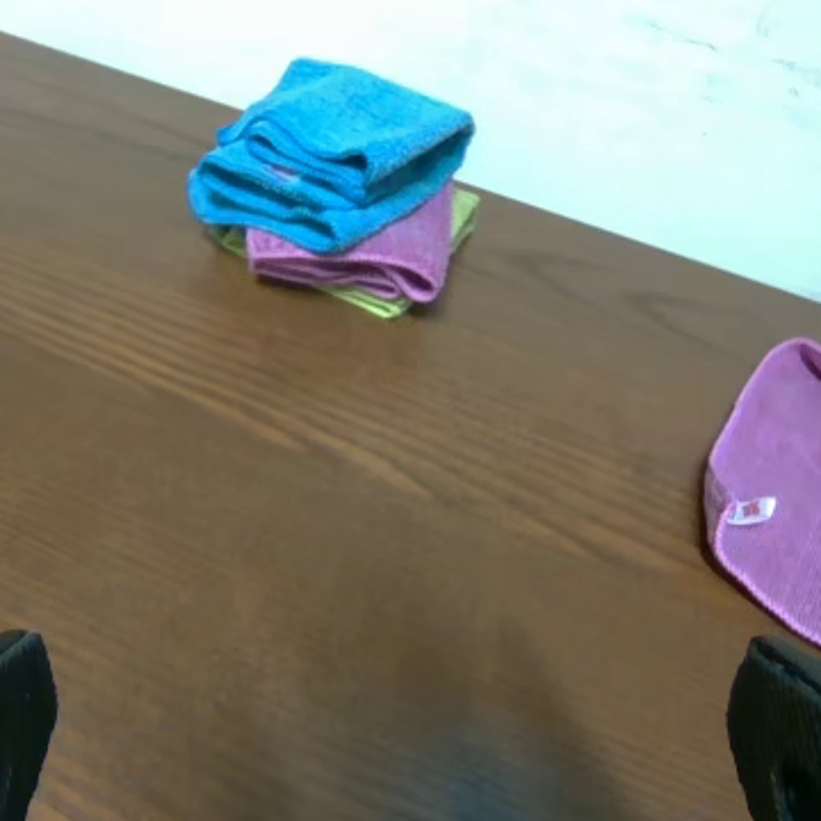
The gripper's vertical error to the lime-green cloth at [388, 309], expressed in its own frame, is 6 cm down.
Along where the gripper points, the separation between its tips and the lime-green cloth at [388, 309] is 33 cm.
